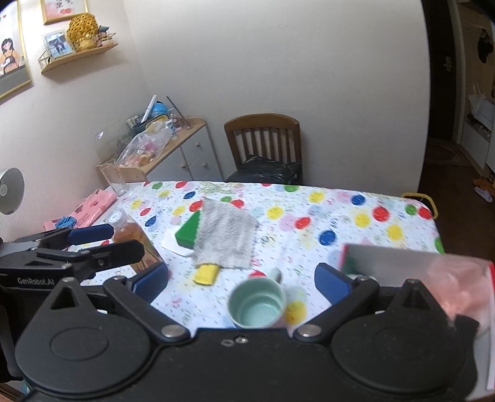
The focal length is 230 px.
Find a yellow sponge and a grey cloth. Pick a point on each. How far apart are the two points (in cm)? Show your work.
Yellow sponge: pixel (206, 274), depth ≈ 45.6 cm
Grey cloth: pixel (224, 240), depth ≈ 51.1 cm
Difference across the image ≈ 7.3 cm
Depth difference = 51.1 - 45.6 = 5.5 cm
Distance = sqrt(difference across the image^2 + depth difference^2) = sqrt(7.3^2 + 5.5^2) = 9.1 cm
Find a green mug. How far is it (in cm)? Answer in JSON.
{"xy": [257, 305], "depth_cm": 36.8}
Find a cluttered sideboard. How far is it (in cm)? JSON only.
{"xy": [173, 148], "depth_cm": 108.4}
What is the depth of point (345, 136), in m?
1.12
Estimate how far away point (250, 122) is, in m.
1.22
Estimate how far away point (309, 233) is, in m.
0.50
